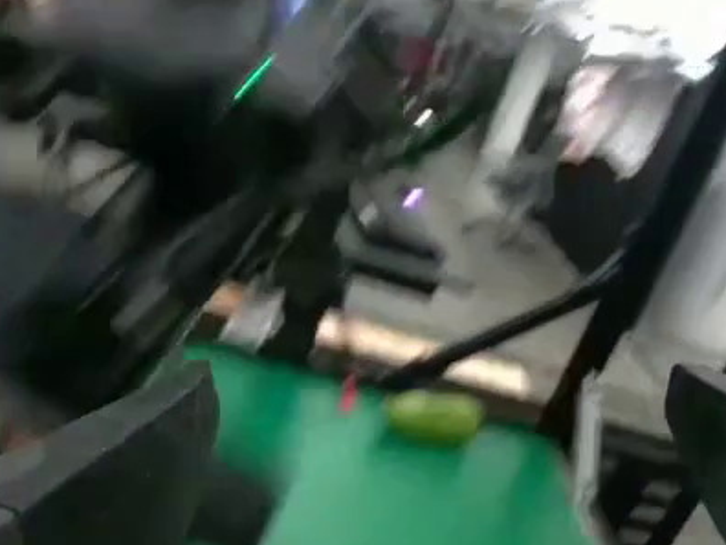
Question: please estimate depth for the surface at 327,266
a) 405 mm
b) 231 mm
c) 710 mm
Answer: c

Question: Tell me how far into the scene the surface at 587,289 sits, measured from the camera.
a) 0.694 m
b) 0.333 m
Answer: a

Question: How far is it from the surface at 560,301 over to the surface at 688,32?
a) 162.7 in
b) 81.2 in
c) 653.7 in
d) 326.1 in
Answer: a

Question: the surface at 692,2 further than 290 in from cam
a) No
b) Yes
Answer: a

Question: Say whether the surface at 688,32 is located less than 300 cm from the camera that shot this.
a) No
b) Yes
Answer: a

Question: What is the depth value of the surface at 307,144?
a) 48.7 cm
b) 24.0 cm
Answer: b

